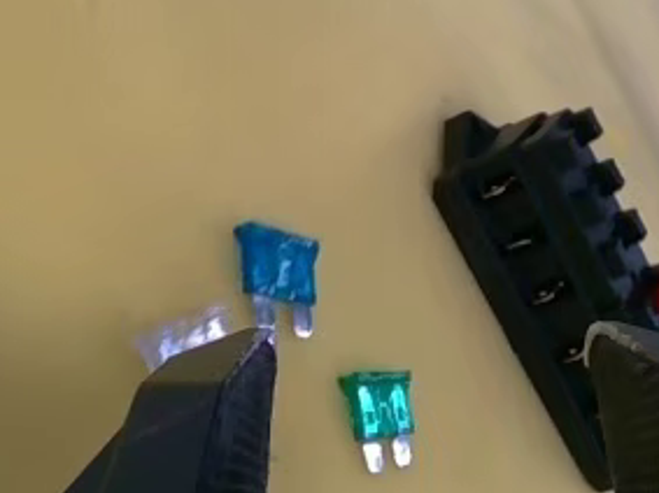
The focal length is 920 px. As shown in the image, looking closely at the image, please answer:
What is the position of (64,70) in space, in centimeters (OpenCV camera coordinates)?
(-4.1, -2.7, 14.2)

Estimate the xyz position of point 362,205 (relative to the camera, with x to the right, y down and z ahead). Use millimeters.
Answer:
(7, -8, 194)

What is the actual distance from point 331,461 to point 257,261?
0.04m

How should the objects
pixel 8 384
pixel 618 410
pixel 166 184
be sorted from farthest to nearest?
pixel 166 184, pixel 8 384, pixel 618 410

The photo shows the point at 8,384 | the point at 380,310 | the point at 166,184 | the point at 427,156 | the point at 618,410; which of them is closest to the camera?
the point at 618,410

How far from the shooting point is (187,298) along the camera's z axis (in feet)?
0.47

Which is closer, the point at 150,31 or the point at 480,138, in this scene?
the point at 150,31

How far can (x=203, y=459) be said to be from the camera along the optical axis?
0.07m

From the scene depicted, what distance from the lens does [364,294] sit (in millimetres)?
181

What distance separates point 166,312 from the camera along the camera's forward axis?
138mm

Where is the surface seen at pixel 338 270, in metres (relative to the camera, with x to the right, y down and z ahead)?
(0.002, 0.005, 0.177)

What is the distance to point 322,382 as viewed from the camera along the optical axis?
16.0 cm

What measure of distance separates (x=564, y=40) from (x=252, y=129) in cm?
21.7

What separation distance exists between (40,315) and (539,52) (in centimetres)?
24.5

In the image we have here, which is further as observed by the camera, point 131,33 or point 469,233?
point 469,233

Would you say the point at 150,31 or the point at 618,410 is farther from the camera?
the point at 150,31

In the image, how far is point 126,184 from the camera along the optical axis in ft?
0.47

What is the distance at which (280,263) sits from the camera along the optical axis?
163mm

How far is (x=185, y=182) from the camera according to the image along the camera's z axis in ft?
0.50

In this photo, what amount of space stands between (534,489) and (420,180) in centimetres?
7.6

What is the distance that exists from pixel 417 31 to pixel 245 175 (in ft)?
0.34

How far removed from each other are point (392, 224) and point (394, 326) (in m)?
0.03

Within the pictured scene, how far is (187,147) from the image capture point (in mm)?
157
